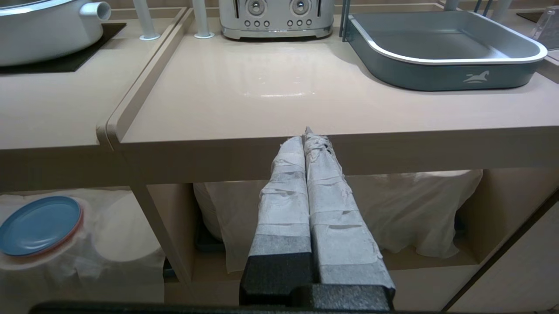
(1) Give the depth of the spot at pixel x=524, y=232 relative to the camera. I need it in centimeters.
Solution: Somewhere near 68.9 centimeters.
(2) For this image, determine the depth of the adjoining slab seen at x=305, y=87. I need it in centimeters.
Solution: Its depth is about 54.9 centimeters.
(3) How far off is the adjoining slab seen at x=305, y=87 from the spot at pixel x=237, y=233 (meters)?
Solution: Around 0.425 meters, point to point.
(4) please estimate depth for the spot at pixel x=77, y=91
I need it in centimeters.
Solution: It's about 53.9 centimeters away.
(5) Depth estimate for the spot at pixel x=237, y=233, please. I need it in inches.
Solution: 29.4 inches.
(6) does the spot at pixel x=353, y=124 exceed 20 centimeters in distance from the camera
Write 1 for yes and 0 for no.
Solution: 1
